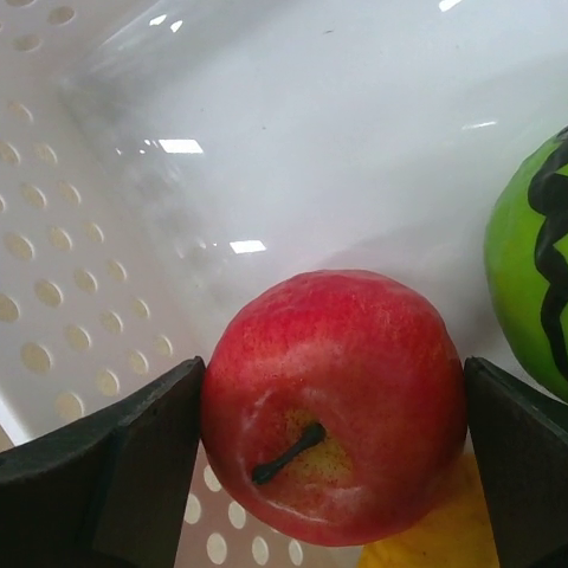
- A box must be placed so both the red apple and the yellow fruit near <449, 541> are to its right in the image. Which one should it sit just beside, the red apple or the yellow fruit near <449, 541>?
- the red apple
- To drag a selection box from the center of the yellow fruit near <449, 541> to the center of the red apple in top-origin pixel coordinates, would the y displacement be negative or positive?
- negative
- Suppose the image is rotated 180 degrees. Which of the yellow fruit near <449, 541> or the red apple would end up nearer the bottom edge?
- the red apple
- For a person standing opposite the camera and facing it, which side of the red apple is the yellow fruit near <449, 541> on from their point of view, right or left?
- left
